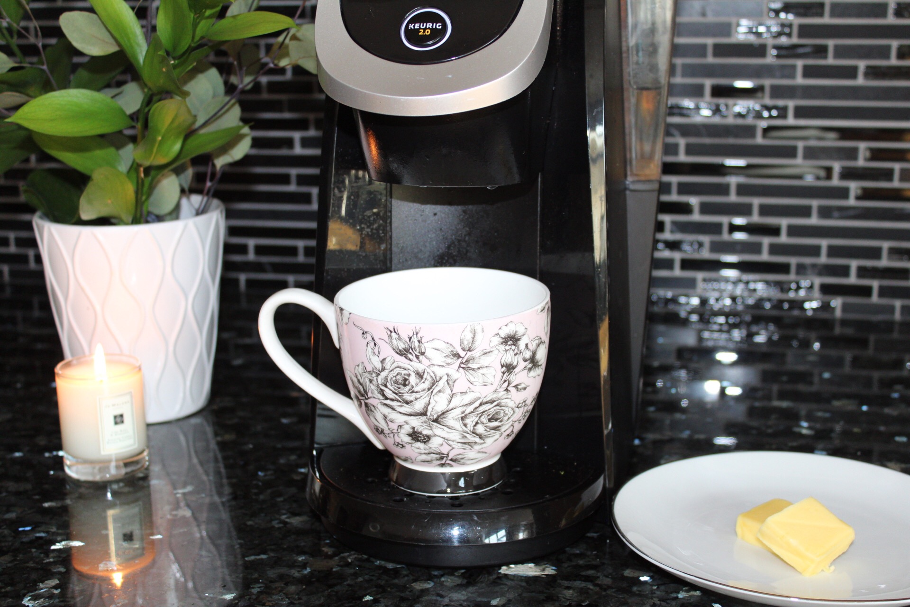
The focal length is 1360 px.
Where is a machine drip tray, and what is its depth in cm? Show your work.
Location: (451, 520)
Edges: (307, 499), (593, 512)
Span in pixels = √((593 - 307)² + (512 - 499)²) = 286 px
True span ≈ 14.7 cm
Depth = focal length × true span / span in pixels = 1360 × 14.7 / 286 = 69.9 cm
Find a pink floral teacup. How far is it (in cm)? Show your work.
Location: (432, 360)
Edges: (262, 341), (541, 371)
Span in pixels = √((541 - 262)² + (371 - 341)²) = 281 px
True span ≈ 14.0 cm
Depth = focal length × true span / span in pixels = 1360 × 14.0 / 281 = 67.8 cm
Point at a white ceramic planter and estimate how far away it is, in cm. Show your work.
Location: (141, 298)
Edges: (39, 214), (210, 389)
Span in pixels = √((210 - 39)² + (389 - 214)²) = 245 px
True span ≈ 15.4 cm
Depth = focal length × true span / span in pixels = 1360 × 15.4 / 245 = 85.5 cm
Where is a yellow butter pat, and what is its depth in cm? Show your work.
Location: (806, 536)
Edges: (759, 528), (850, 543)
Span in pixels = √((850 - 759)² + (543 - 528)²) = 92 px
True span ≈ 4.5 cm
Depth = focal length × true span / span in pixels = 1360 × 4.5 / 92 = 66.5 cm
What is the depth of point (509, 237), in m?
0.750
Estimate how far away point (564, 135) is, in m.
0.713
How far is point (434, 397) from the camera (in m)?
0.666
